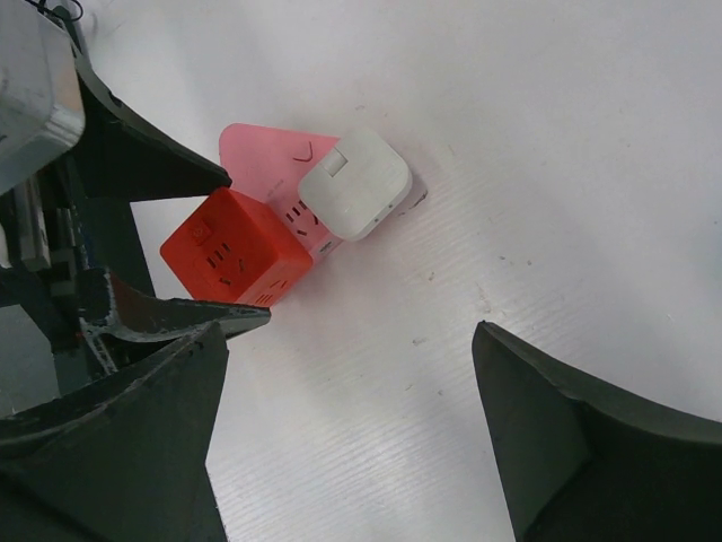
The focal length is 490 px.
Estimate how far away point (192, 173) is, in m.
0.257
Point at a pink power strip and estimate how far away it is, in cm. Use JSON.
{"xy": [269, 155], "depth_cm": 34.3}
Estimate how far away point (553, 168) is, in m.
0.309
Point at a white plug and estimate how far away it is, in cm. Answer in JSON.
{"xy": [355, 185], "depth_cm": 29.7}
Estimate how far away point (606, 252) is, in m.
0.287
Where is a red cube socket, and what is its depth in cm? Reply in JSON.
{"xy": [236, 256], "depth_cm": 27.6}
